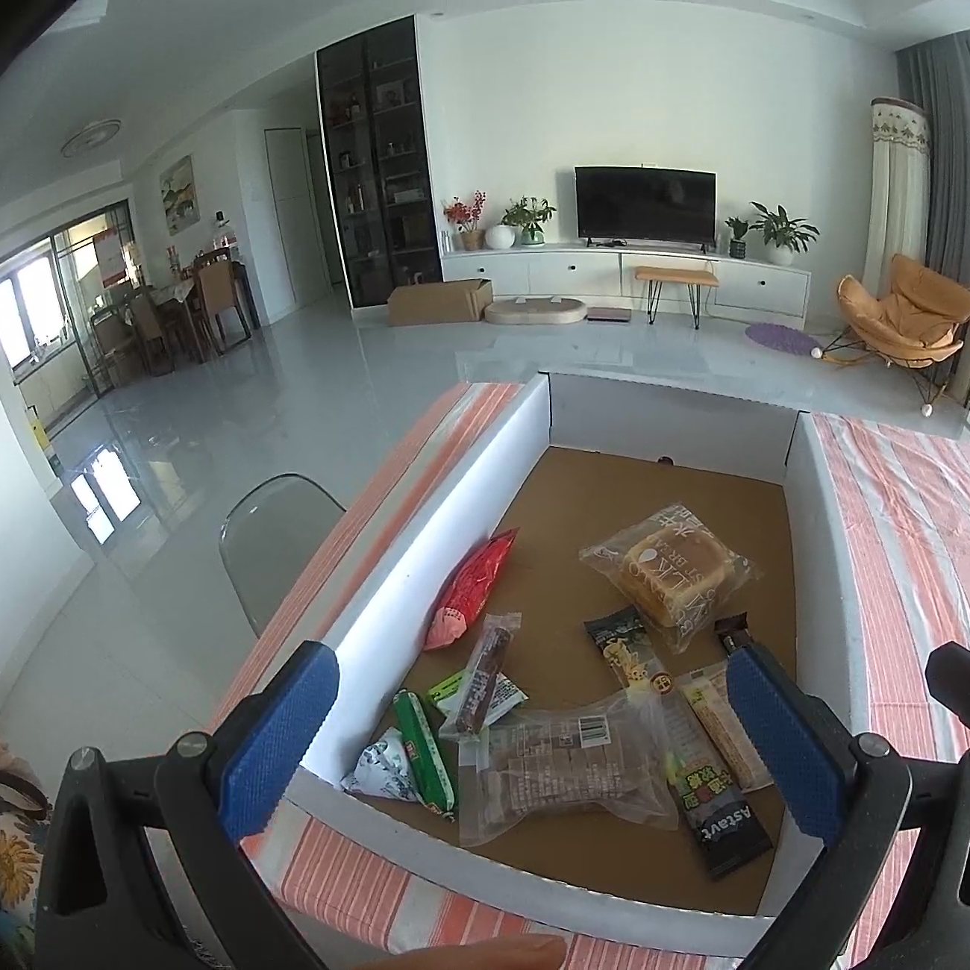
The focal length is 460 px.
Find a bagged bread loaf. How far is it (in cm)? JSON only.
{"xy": [666, 564], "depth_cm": 33.2}
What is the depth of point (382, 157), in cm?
232.0
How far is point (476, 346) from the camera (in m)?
2.41
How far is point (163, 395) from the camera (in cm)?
276.1
